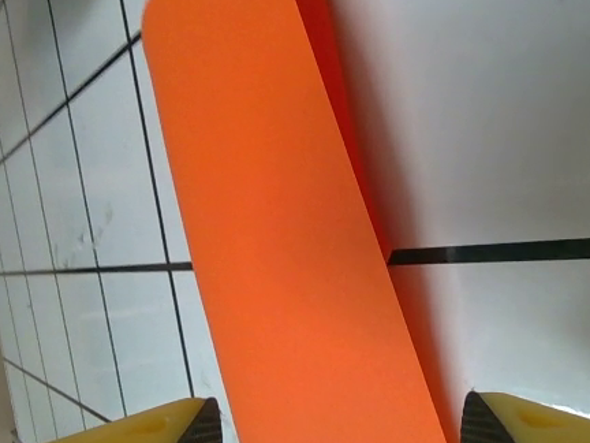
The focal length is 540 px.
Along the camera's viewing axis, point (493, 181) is 11 cm out.
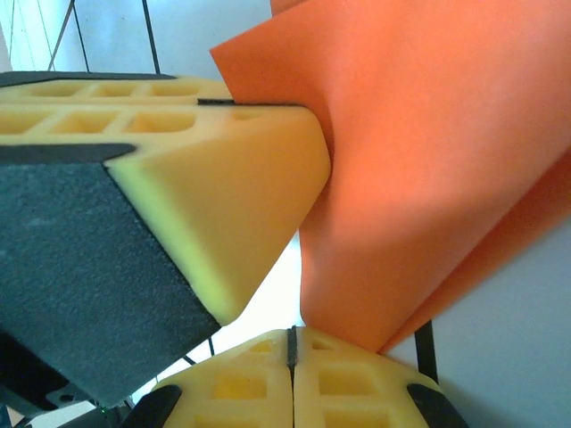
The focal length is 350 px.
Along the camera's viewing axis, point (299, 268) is 9 cm out.
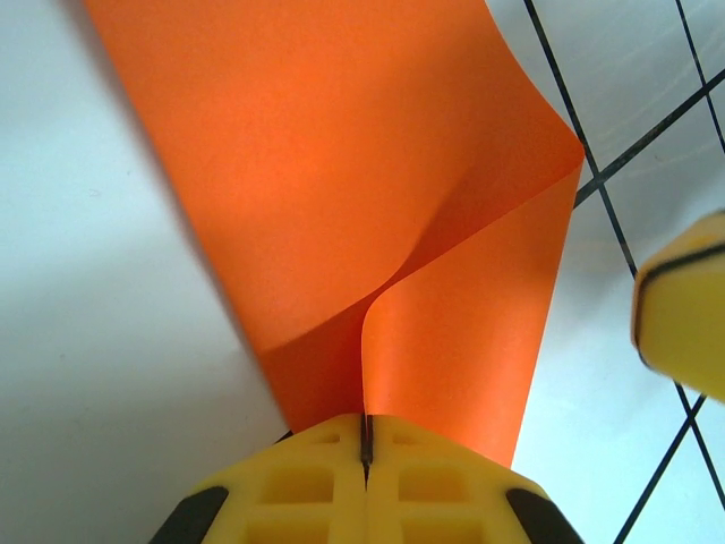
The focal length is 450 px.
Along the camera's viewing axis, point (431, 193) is 11 cm out.
